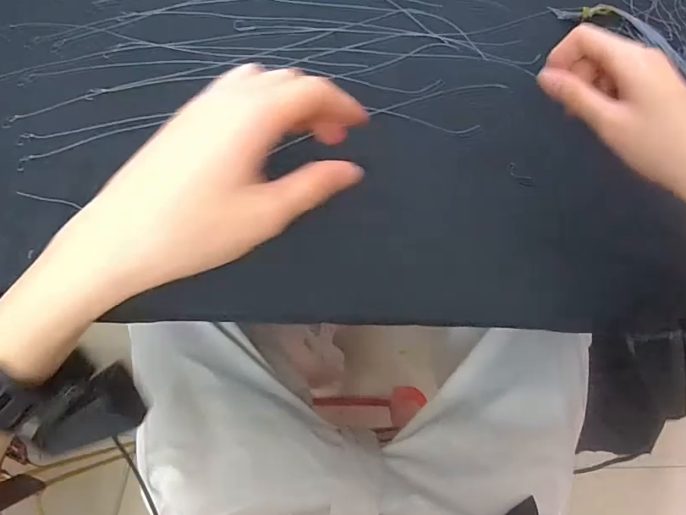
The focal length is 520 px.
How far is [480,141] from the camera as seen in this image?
12.32 inches

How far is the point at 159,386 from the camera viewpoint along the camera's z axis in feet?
1.524

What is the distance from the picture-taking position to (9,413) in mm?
185

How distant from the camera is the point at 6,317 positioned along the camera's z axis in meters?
0.177

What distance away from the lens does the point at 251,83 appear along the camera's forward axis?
20.8 cm

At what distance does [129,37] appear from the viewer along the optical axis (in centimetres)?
33.1

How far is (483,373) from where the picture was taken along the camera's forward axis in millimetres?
498
